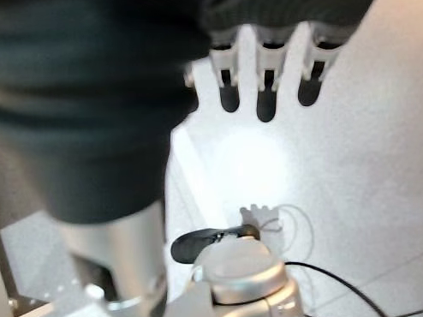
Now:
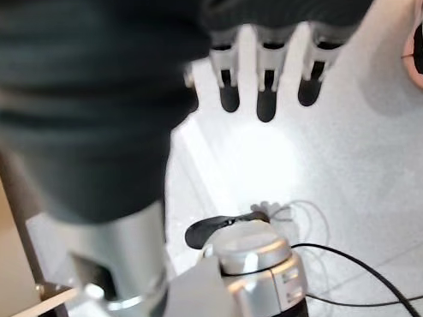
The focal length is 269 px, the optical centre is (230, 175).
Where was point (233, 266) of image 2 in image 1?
[225, 295]
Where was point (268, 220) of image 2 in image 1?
[258, 235]
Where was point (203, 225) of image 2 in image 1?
[190, 238]
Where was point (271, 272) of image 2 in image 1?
[267, 301]
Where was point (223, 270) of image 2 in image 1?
[215, 298]
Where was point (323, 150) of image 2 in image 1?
[314, 163]
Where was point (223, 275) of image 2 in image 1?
[214, 304]
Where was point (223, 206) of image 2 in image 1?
[212, 217]
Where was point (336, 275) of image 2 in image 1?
[326, 291]
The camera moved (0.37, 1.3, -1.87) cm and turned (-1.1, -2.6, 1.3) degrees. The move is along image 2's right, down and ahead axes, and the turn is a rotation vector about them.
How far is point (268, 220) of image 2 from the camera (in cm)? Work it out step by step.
Match in image 1: (258, 235)
Lens distortion: small
Corrected for the turn = (258, 235) rotated by (1.1, 2.6, -1.3) degrees = (272, 229)
Disparity in y = 229 − 220 = 9 px, too small to triangulate
Estimated depth ≈ 61.0 cm
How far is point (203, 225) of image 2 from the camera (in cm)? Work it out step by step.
Match in image 1: (190, 238)
Lens distortion: small
Corrected for the turn = (190, 238) rotated by (1.1, 2.6, -1.3) degrees = (204, 233)
Disparity in y = 233 − 225 = 8 px, too small to triangulate
Estimated depth ≈ 60.8 cm
